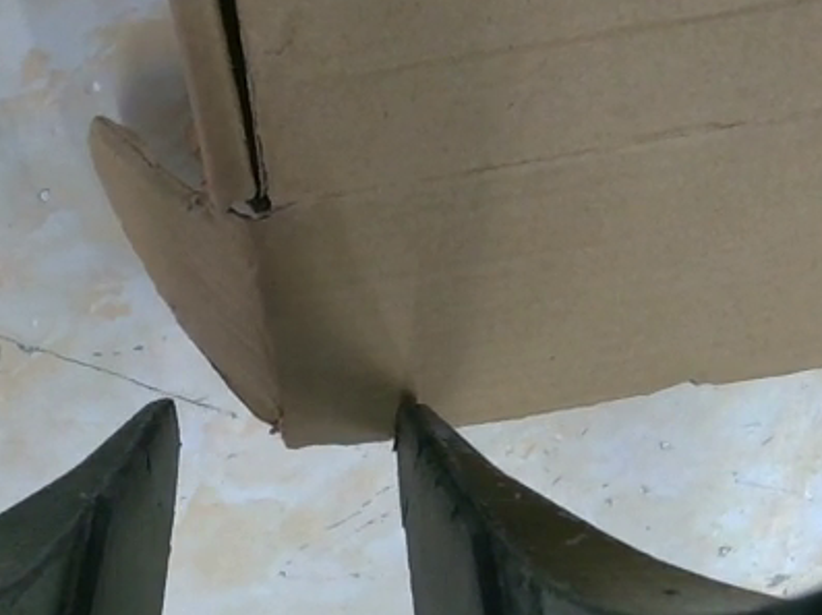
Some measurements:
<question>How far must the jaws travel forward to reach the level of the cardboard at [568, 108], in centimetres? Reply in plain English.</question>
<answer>Along the tool axis, the cardboard at [568, 108] sits beyond the tool tip by 1.8 centimetres.</answer>
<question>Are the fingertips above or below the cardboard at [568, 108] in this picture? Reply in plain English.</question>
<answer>In the picture, the fingertips are below the cardboard at [568, 108].</answer>
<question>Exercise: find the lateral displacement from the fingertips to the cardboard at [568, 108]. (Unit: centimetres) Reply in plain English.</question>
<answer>The sideways correction needed to align the end effector with the cardboard at [568, 108] is 3.9 centimetres right.</answer>
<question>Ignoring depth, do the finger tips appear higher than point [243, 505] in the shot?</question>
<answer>Yes.</answer>
